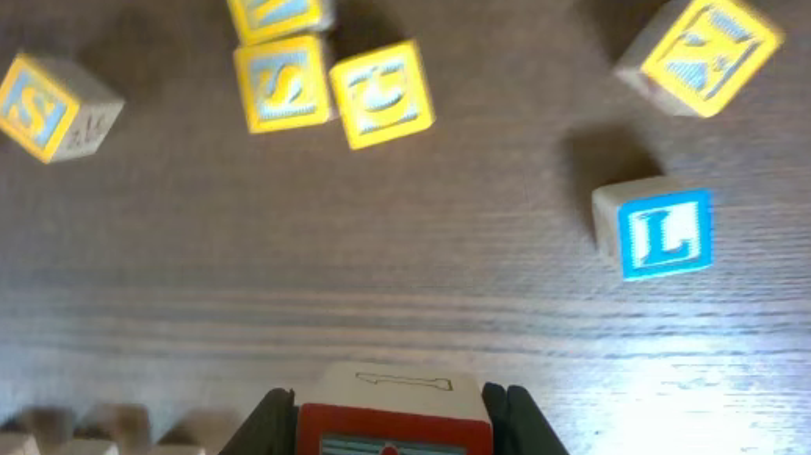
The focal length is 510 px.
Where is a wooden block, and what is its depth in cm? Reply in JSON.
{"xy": [652, 213], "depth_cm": 17.9}
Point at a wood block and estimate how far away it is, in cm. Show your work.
Pixel: (378, 78)
Opposite edges: (371, 52), (395, 138)
Apparent size = √((395 − 371)² + (138 − 52)²) = 89 px
Actual size ≈ 3.1 cm
Distance = focal length × actual size ÷ apparent size = 510 × 3.1 ÷ 89 = 17.8 cm
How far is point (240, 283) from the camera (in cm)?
24.2
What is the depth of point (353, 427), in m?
0.073
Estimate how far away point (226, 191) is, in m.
0.231
